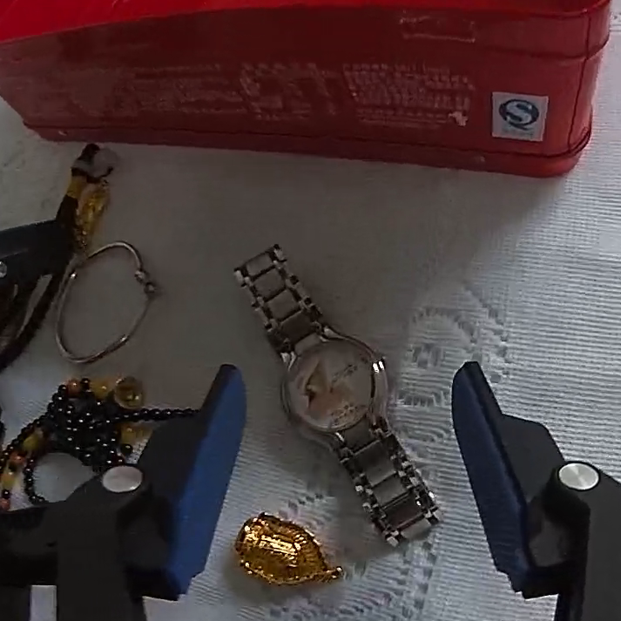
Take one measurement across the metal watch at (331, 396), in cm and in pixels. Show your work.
Real size ≈ 3.0 cm
Edges: (286, 413), (387, 376)
Apparent size = √((387 - 286)² + (413 - 376)²) = 108 px
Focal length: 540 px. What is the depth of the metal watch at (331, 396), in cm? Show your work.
Depth = focal length × real size / apparent size = 540 × 3.0 / 108 = 15.0 cm
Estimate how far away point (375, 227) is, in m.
0.17
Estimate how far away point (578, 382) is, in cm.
13.1
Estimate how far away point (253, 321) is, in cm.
16.2
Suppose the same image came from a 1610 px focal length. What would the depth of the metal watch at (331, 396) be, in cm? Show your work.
Depth = focal length × real size / apparent size = 1610 × 3.0 / 108 = 44.7 cm
